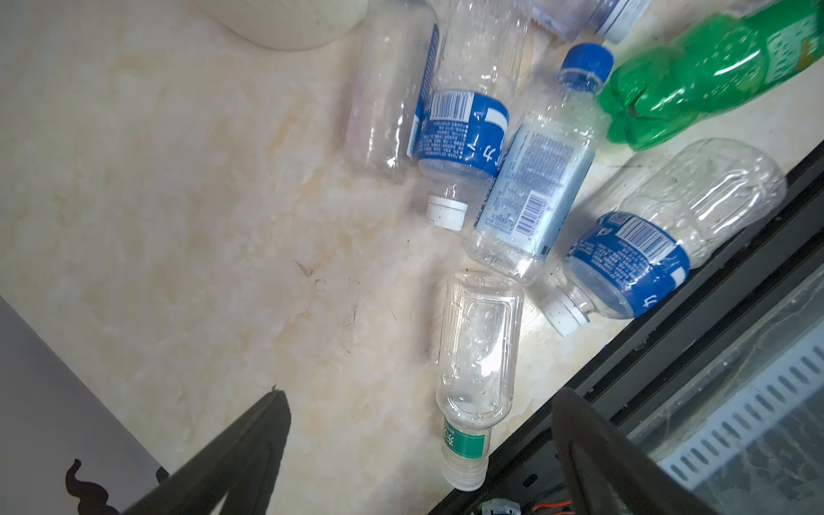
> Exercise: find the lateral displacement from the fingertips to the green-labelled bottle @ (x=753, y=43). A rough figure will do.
Right: 20 cm.
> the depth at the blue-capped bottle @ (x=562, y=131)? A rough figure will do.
~19 cm.
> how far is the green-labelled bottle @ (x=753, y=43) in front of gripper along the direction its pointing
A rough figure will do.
~14 cm.
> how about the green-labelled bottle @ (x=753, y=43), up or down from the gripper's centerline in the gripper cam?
Up.
